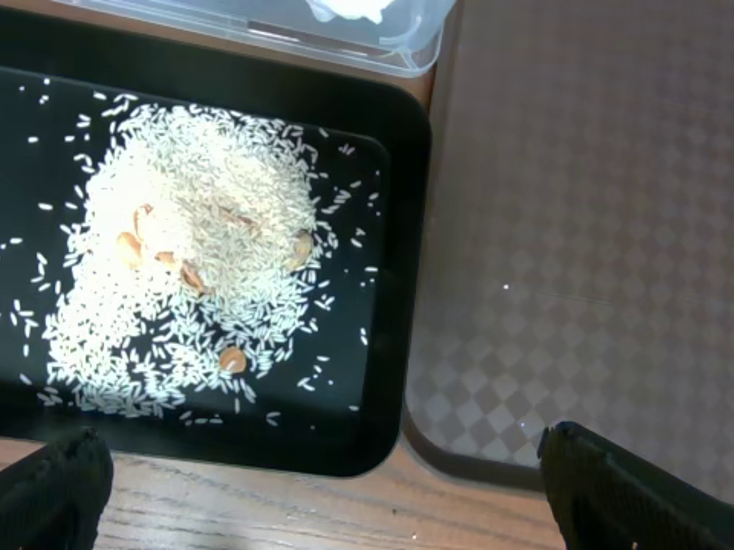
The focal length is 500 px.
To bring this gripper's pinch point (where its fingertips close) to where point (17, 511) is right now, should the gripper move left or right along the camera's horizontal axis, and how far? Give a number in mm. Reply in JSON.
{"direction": "left", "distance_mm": 40}

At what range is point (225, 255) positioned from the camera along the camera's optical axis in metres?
0.24

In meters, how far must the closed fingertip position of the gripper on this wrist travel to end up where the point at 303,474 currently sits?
0.12

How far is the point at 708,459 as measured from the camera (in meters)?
0.29

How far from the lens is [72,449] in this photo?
81 mm

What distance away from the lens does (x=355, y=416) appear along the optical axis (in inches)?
9.94

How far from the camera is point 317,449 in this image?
0.24 meters

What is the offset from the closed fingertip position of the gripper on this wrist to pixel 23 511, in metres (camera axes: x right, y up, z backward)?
(-0.040, 0.000, 0.028)

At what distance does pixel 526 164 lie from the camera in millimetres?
298

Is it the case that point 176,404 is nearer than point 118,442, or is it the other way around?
point 118,442

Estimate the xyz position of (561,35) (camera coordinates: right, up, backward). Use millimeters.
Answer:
(120, 149, -320)

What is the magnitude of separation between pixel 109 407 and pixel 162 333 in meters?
0.04

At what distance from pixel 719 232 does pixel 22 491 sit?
1.209 ft

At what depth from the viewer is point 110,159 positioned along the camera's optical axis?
0.24m

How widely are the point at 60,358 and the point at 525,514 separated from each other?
0.25 m

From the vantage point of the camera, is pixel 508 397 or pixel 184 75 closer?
pixel 184 75

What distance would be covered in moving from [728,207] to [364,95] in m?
0.24

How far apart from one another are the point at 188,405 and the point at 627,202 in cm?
27.4

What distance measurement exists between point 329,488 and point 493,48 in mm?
268

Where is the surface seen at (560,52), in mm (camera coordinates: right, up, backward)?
(118, 138, -318)

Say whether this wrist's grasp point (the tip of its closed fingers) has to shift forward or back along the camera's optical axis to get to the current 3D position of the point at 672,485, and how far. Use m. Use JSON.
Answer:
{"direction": "back", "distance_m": 0.024}

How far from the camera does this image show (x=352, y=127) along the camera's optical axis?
274 mm

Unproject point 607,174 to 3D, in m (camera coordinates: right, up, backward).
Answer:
(0.143, 0.060, -0.309)

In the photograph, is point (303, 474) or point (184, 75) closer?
point (303, 474)

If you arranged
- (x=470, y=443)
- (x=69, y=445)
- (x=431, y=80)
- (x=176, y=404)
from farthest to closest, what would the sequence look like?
(x=431, y=80)
(x=470, y=443)
(x=176, y=404)
(x=69, y=445)

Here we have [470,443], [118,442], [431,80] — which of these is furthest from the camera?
[431,80]

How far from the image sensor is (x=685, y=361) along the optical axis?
298 mm
